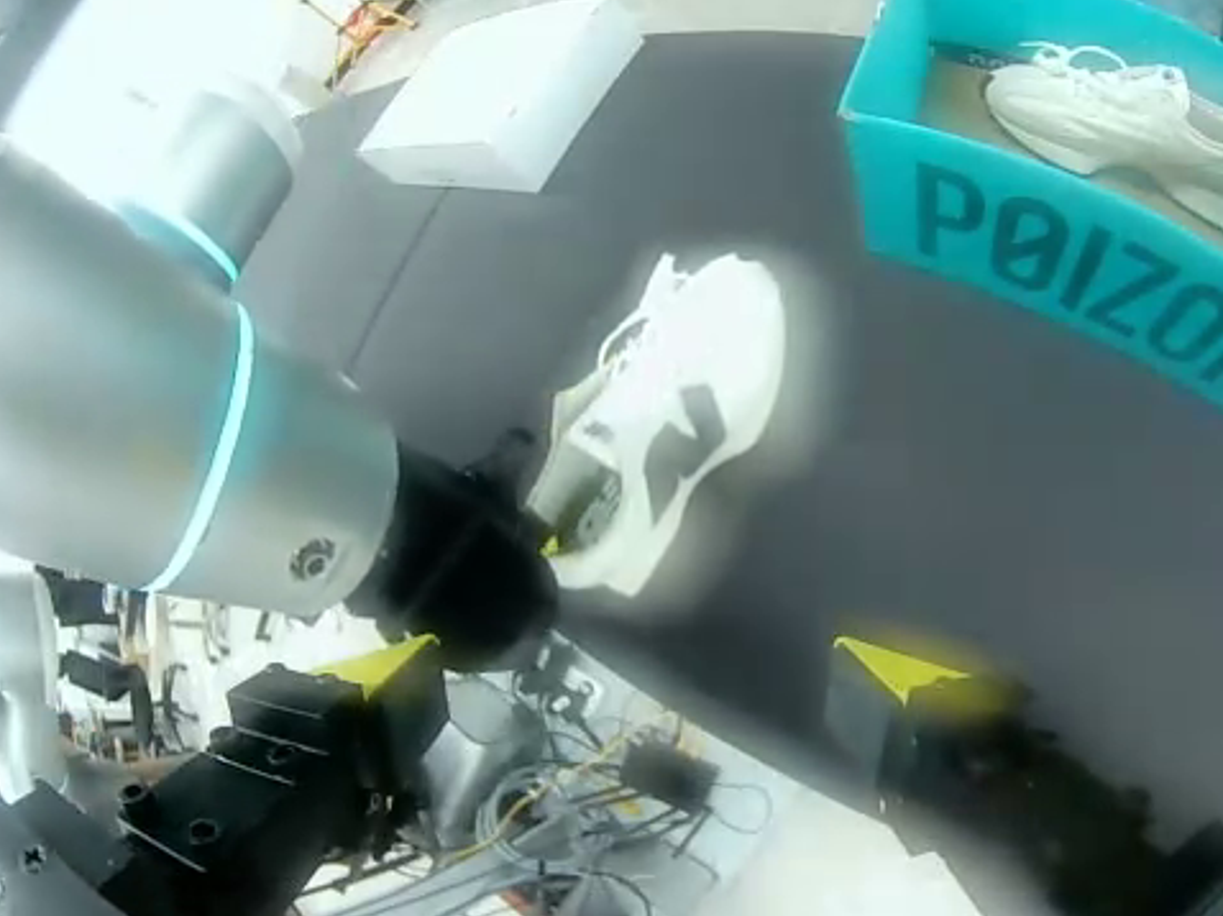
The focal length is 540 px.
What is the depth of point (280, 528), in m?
0.13
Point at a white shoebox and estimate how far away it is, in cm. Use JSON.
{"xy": [497, 101], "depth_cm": 53.6}
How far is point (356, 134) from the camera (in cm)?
95.0
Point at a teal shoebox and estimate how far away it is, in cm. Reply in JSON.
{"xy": [958, 221], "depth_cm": 29.8}
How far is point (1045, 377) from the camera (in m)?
0.32
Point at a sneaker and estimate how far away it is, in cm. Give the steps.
Pixel: (679, 392)
Edges: (592, 373), (717, 467)
Size in pixels = √((717 − 592)² + (467 − 373)²) = 156 px
Physical size ≈ 11.6 cm
Depth = focal length × physical size / size in pixels = 540 × 11.6 / 156 = 40.2 cm
